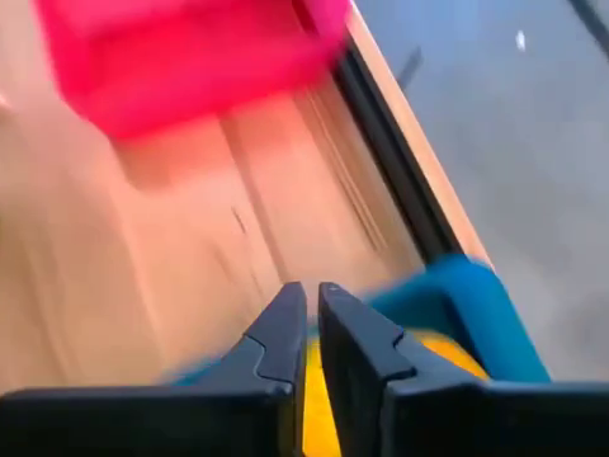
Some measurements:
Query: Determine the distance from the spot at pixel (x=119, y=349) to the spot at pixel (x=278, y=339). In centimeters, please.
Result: 22
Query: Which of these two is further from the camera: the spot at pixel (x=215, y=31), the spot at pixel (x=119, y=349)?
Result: spot at pixel (x=215, y=31)
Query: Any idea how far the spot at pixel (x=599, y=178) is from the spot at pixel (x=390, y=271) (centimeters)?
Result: 126
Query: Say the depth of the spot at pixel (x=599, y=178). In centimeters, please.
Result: 124
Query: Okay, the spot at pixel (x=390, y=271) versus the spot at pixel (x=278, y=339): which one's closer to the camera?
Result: spot at pixel (x=278, y=339)
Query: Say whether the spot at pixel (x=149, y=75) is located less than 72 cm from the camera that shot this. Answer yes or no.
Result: Yes
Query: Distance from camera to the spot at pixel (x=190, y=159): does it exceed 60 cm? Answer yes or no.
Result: No
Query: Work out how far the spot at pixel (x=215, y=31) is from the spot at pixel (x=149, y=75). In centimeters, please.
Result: 6
